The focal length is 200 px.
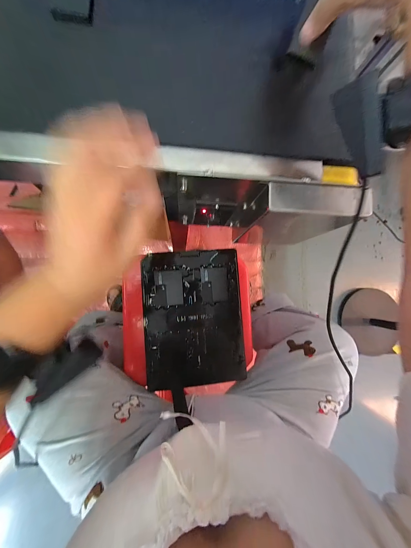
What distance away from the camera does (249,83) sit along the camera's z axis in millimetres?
290

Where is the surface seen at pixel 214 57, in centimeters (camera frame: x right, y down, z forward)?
(1.2, -29.7, 28.0)

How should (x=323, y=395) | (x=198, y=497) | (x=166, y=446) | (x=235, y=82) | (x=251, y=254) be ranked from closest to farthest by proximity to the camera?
(x=198, y=497) → (x=166, y=446) → (x=235, y=82) → (x=323, y=395) → (x=251, y=254)

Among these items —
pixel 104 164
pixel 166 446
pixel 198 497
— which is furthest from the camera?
pixel 166 446

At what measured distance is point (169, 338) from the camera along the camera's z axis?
444 mm

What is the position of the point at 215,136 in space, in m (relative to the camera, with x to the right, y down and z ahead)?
(0.017, -0.225, 0.333)

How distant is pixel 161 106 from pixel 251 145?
0.15 meters

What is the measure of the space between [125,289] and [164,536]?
0.38m

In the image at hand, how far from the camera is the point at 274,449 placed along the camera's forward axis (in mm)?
177

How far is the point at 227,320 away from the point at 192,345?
0.307ft

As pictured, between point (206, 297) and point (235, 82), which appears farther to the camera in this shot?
point (206, 297)

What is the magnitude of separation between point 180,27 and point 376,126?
0.924 ft

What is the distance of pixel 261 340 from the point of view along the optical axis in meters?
0.58

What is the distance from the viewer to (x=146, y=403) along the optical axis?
40.6cm

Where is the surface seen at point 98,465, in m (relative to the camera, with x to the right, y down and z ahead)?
(-0.170, 0.305, 0.323)

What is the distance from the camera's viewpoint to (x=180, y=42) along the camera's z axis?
0.27 metres

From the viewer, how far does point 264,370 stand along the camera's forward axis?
47.3 centimetres

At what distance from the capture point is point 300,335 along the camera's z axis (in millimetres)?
508

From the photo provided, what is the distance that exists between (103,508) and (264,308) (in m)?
0.55

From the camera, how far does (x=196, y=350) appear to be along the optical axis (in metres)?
0.45

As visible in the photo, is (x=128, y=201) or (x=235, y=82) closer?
(x=128, y=201)

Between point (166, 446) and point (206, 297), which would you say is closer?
point (166, 446)

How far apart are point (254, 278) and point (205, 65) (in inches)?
32.63
